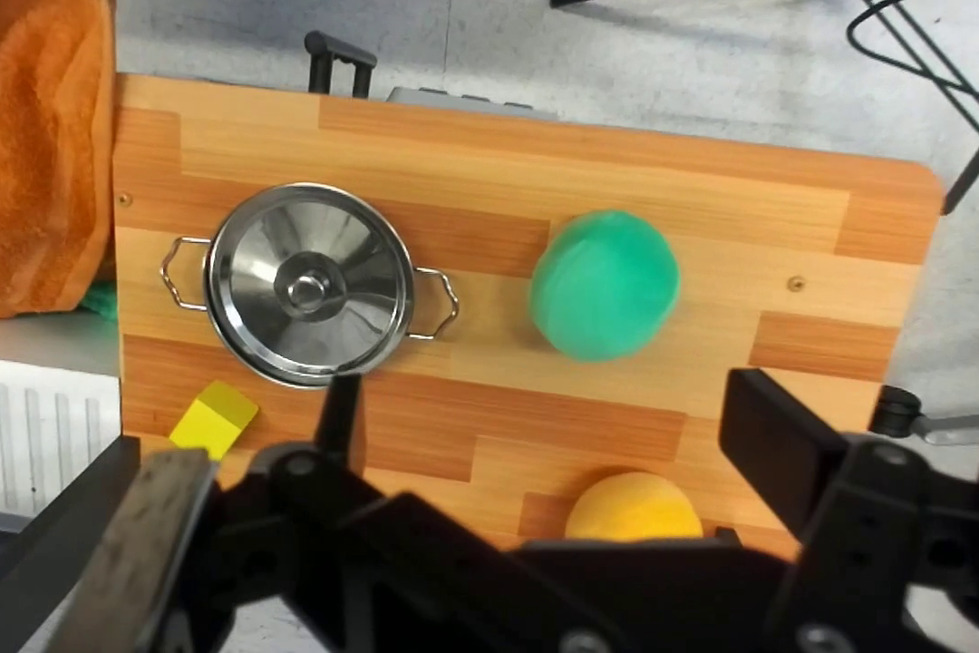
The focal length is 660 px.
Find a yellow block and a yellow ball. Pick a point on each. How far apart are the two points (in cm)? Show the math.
Yellow block: at (215, 419), depth: about 34.5 cm
Yellow ball: at (635, 508), depth: about 33.4 cm
Difference across the image: about 21.9 cm
Depth difference = 34.5 - 33.4 = 1.1 cm
Straight-line distance = sqrt(difference across the image^2 + depth difference^2) = sqrt(21.9^2 + 1.1^2) = 21.9 cm
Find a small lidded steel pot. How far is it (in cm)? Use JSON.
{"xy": [308, 285], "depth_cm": 32.7}
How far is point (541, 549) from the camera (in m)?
0.095
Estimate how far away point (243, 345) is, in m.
0.333
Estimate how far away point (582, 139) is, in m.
0.316
